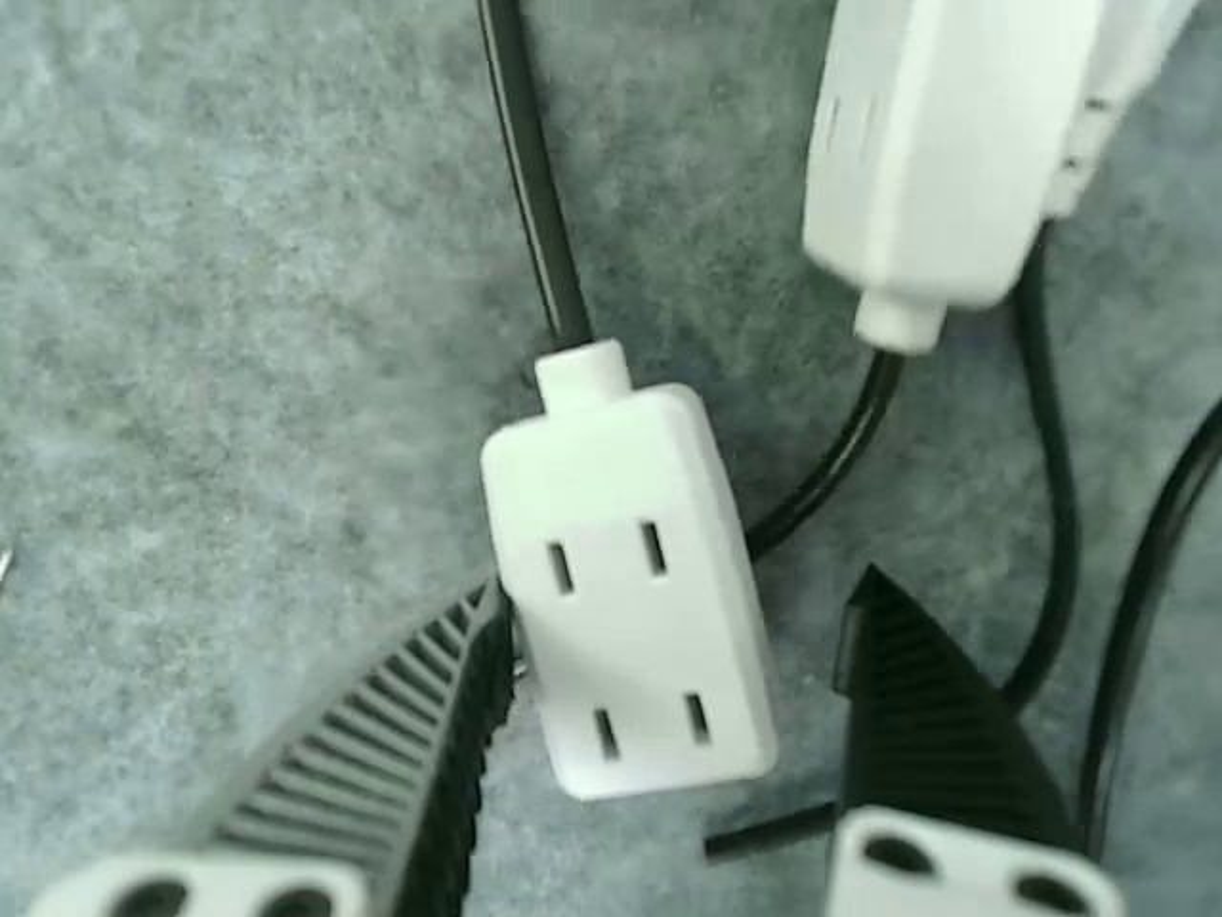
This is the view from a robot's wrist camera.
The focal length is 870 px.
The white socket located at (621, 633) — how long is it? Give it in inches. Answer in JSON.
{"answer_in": 2.0}
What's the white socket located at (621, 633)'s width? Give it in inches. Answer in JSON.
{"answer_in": 1.1}
